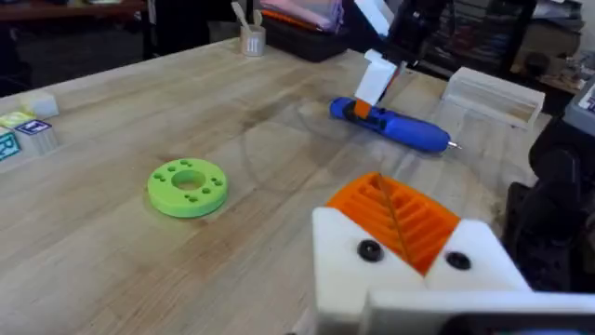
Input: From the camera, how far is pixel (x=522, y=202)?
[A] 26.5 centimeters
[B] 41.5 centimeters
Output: [B] 41.5 centimeters
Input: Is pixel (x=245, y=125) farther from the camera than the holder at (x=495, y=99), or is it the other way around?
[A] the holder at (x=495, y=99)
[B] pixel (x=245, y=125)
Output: [A] the holder at (x=495, y=99)
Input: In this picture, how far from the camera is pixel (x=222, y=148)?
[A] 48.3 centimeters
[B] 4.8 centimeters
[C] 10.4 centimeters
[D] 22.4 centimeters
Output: [A] 48.3 centimeters
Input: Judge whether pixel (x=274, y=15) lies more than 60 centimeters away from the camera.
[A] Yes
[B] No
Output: [A] Yes
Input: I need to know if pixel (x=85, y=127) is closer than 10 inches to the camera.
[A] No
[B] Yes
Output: [A] No
